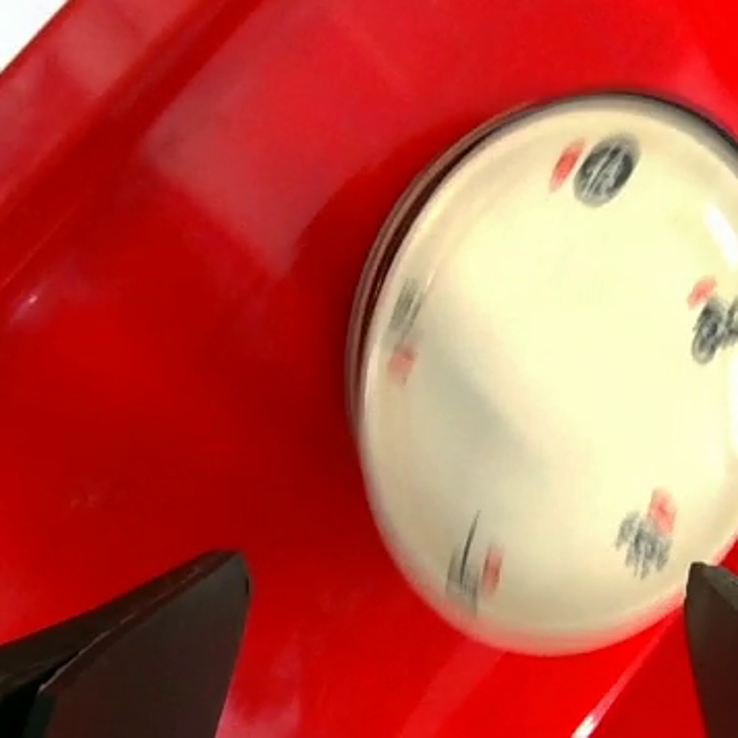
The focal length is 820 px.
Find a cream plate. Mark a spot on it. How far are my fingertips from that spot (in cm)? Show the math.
Where the fingertips would meet: at (460, 575), depth ≈ 14.9 cm
Cream plate: at (573, 336), depth ≈ 23.7 cm
Forward = object depth - fingertip depth = 23.7 - 14.9 = 8.8 cm
Right of the fingertips ≈ 2.9 cm
Down from the fingertips ≈ -6.0 cm
Total distance = √(forward² + right² + down²) = √(8.8² + 2.9² + (-6.0)²) = 11.0 cm
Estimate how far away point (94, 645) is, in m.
0.098
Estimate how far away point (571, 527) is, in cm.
24.9
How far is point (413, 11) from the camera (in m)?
0.221
